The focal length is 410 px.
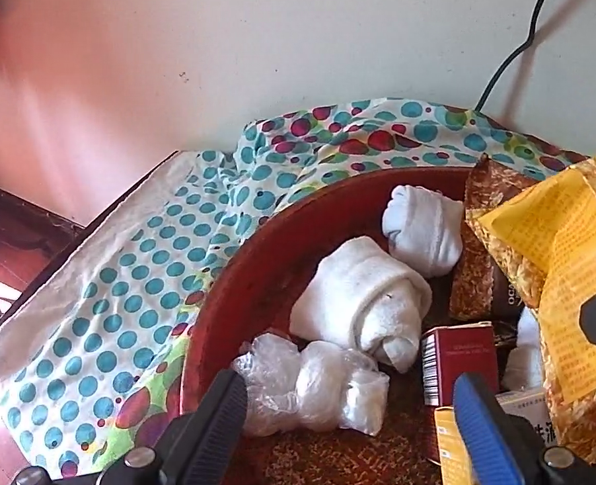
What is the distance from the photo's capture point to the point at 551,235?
0.477ft

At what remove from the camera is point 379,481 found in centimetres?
16.4

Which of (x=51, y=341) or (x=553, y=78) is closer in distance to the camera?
(x=553, y=78)

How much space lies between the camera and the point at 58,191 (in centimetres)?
110.2

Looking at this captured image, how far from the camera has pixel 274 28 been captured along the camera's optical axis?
0.48 m

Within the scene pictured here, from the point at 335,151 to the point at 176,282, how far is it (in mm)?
241

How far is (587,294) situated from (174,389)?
0.664 ft

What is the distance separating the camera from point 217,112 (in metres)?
0.62

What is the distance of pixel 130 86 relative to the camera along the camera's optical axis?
2.202 ft

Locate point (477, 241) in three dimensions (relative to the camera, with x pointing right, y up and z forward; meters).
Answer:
(0.112, 0.002, 0.237)

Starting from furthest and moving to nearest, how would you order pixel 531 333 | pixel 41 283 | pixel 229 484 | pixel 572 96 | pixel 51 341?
1. pixel 41 283
2. pixel 51 341
3. pixel 572 96
4. pixel 531 333
5. pixel 229 484

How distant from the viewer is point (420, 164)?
362mm

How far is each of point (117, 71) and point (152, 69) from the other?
3.92 inches

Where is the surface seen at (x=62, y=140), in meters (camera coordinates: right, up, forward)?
(-0.620, 0.269, 0.907)

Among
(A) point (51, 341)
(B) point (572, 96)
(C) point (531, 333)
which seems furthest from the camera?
(A) point (51, 341)

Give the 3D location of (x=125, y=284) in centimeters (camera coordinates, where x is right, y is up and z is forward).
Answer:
(-21.7, -4.9, 47.2)

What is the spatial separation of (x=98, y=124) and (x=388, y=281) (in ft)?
2.68

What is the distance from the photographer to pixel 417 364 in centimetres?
21.0

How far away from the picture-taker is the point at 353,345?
18.8 centimetres

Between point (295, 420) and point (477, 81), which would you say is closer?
point (295, 420)

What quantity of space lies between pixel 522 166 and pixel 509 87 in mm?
104

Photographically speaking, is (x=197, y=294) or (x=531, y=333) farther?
(x=197, y=294)

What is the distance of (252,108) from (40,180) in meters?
0.95
